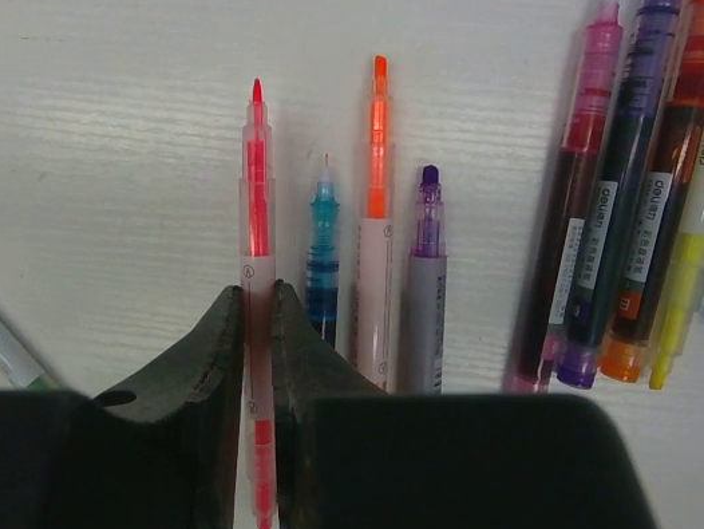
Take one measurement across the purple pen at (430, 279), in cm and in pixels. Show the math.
Real size ~ 1.1 cm
Edges: (405, 278), (445, 280)
Size in the image = sqrt((445 - 405)**2 + (280 - 278)**2) = 40 px
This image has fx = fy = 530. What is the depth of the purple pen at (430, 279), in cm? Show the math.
Depth = focal length * real size / size in the image = 530 * 1.1 / 40 = 14.6 cm
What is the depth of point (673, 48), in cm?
13.8
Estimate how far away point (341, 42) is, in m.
0.15
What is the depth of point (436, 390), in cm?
15.2
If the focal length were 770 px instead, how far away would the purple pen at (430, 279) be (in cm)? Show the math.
Depth = focal length * real size / size in the image = 770 * 1.1 / 40 = 21.2 cm
